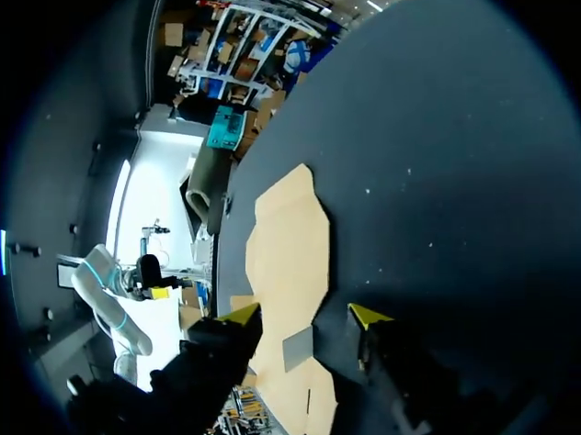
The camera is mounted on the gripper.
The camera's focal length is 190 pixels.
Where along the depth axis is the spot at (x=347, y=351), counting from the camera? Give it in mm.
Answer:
127 mm
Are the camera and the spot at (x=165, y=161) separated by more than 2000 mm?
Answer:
Yes
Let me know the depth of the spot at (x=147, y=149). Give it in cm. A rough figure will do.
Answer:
277 cm
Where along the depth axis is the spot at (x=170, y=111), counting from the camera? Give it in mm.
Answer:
2772 mm
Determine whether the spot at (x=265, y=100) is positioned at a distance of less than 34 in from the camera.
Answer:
No
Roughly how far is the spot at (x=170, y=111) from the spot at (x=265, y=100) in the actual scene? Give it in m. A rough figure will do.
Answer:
2.49 m
